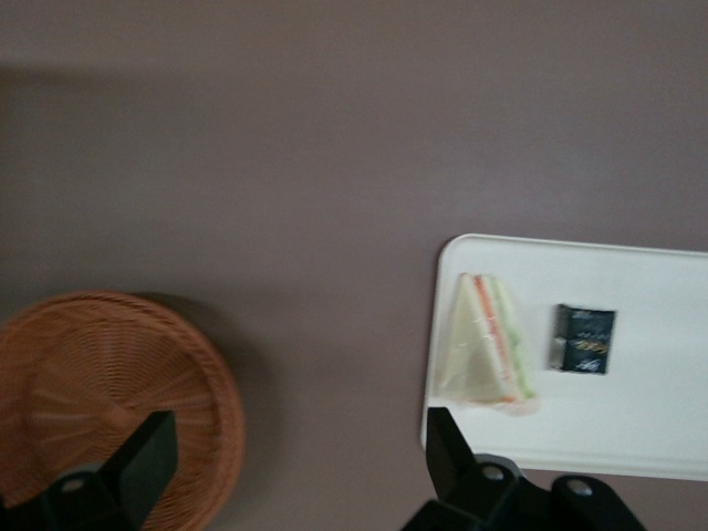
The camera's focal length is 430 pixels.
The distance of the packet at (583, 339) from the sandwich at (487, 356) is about 0.11 m.
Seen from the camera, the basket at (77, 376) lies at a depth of 0.48 m.
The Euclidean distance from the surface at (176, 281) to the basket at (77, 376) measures 0.15 m.
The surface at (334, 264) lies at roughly 0.48 m from the camera.
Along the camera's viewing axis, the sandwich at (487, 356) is 0.49 m out.
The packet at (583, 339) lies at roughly 0.47 m from the camera.
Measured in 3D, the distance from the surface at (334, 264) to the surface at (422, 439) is 0.23 m.
